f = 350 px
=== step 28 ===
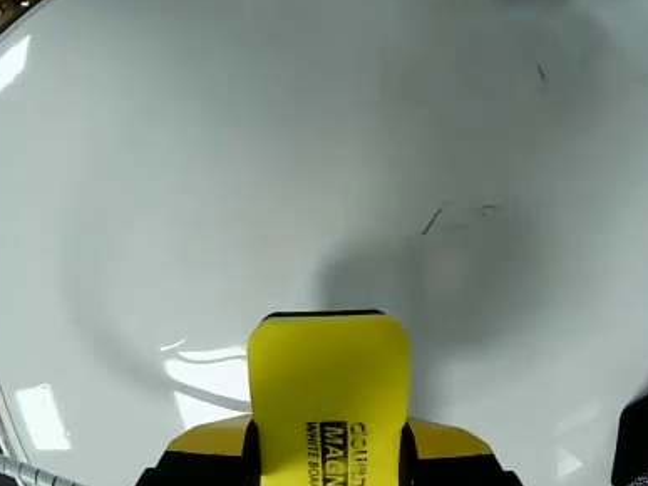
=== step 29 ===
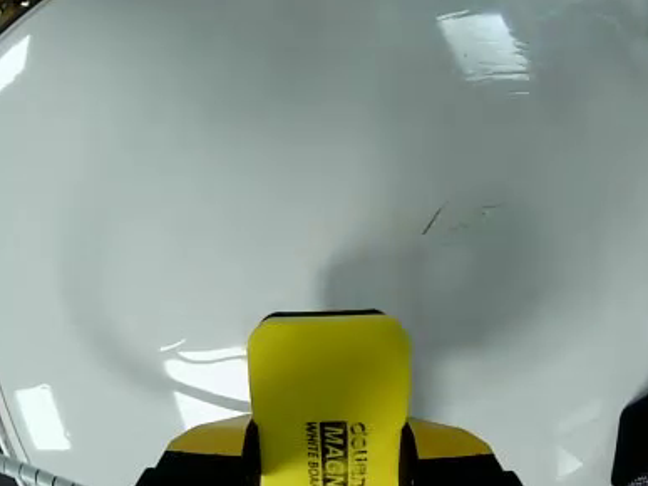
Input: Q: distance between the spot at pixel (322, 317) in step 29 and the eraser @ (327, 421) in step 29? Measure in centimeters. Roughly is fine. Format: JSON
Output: {"result_cm": 3}
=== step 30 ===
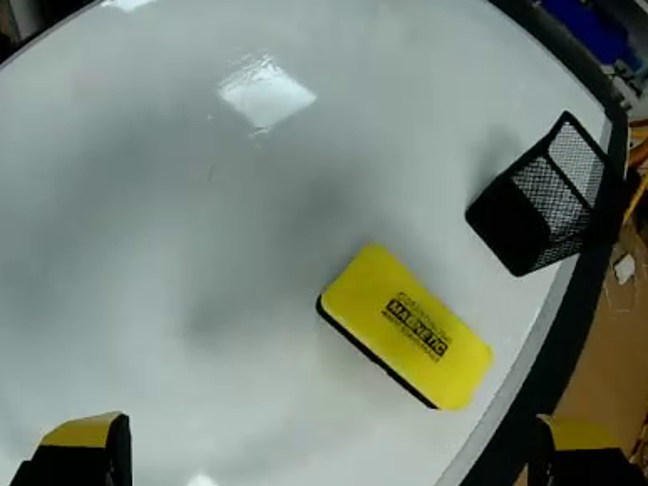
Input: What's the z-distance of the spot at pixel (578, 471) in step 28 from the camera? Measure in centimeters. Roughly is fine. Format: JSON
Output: {"result_cm": 15}
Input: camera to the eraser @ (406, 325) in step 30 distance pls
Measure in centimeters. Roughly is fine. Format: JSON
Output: {"result_cm": 19}
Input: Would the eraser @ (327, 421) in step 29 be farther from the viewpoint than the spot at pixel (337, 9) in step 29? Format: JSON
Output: {"result": false}
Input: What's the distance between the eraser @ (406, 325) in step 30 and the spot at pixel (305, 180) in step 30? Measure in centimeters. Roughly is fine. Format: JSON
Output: {"result_cm": 12}
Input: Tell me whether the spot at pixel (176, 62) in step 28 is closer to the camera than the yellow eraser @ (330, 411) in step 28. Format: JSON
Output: {"result": false}
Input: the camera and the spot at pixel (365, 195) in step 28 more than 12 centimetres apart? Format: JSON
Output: {"result": true}
